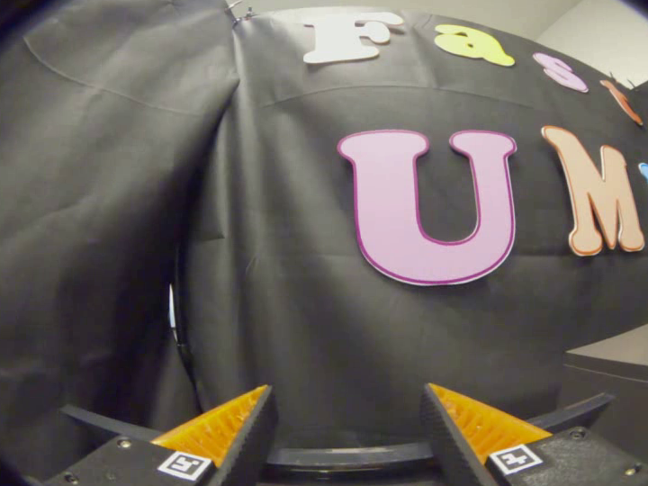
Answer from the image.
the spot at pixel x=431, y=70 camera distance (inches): 20.9
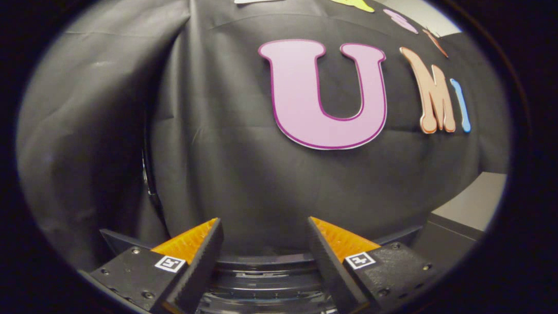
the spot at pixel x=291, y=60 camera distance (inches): 12.0
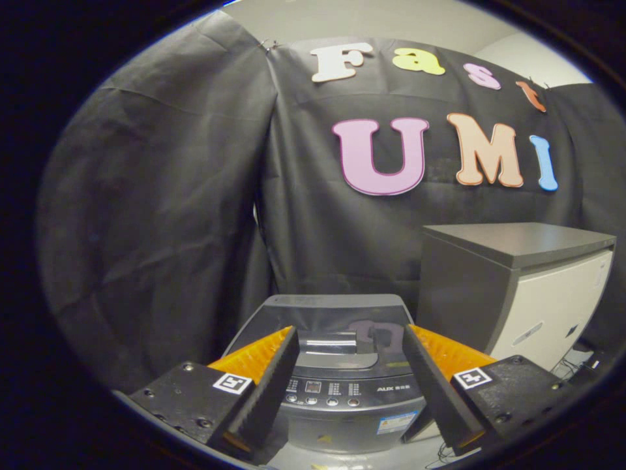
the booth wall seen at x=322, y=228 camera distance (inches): 26.4
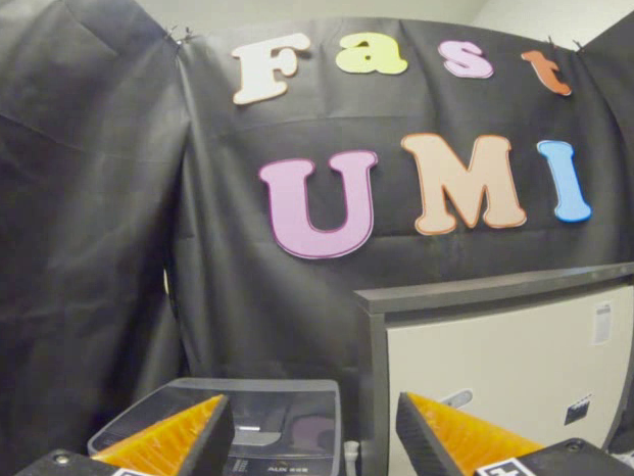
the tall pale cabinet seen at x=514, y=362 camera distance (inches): 10.8
